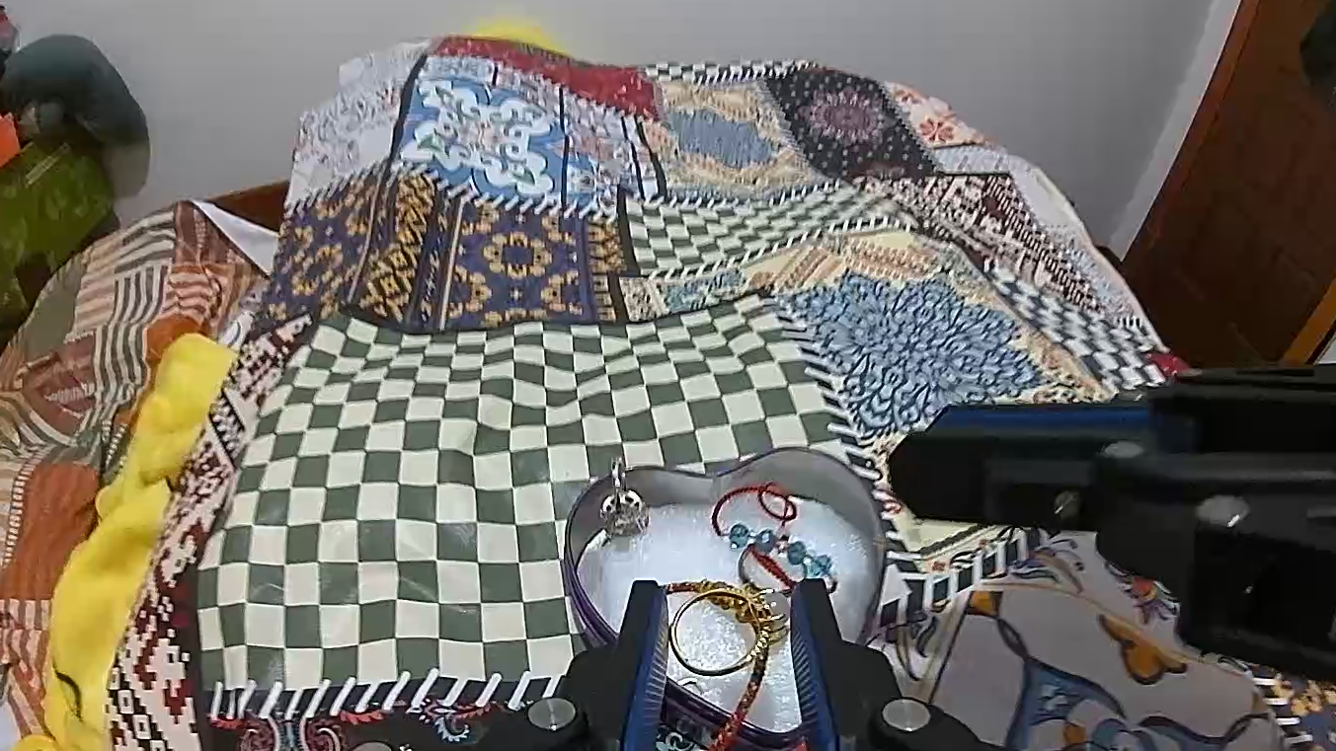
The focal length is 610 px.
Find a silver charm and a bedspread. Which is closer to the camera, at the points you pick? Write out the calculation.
Silver charm: pixel (623, 512), depth ≈ 19.8 cm
Bedspread: pixel (541, 267), depth ≈ 34.4 cm
Comparison: 19.8 < 34.4
Closer to the camera: silver charm
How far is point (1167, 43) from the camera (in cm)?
122.9
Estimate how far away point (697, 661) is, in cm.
16.4
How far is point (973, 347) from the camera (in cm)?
29.5
